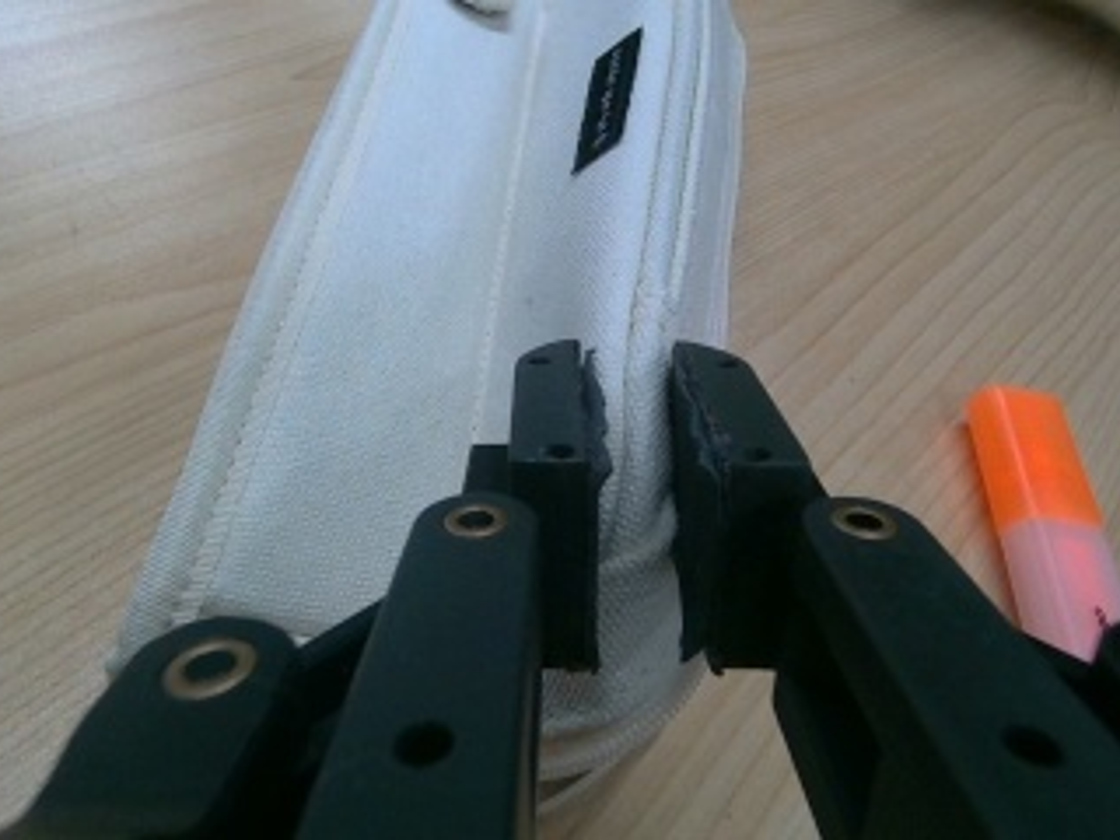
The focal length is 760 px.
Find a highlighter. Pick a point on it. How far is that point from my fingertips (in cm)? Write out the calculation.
Where the fingertips would meet: at (646, 463), depth ≈ 11.2 cm
Highlighter: at (1044, 505), depth ≈ 18.0 cm
Ahead = object depth - fingertip depth = 18.0 - 11.2 = 6.8 cm
Right of the fingertips ≈ 10.2 cm
Down from the fingertips ≈ 1.4 cm
Distance = √(ahead² + right² + down²) = √(6.8² + 10.2² + 1.4²) = 12.3 cm
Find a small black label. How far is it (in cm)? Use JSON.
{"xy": [617, 64], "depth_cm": 17.5}
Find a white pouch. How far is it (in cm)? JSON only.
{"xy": [579, 236], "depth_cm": 14.7}
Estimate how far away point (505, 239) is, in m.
0.182
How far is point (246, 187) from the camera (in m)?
0.205
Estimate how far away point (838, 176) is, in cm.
26.4
